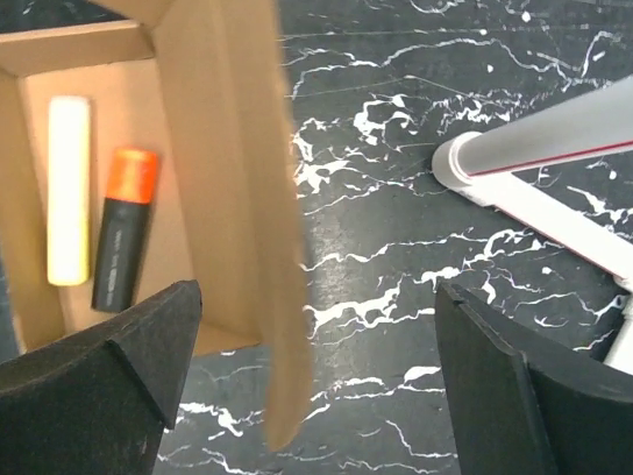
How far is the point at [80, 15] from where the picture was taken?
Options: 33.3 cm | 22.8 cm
33.3 cm
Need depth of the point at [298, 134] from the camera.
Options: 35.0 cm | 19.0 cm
35.0 cm
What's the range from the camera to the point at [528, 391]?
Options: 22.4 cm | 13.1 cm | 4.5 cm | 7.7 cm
7.7 cm
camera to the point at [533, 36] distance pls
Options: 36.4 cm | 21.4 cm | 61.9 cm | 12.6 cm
36.4 cm
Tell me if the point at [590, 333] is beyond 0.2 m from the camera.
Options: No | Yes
Yes
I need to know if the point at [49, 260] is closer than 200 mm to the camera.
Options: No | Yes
No
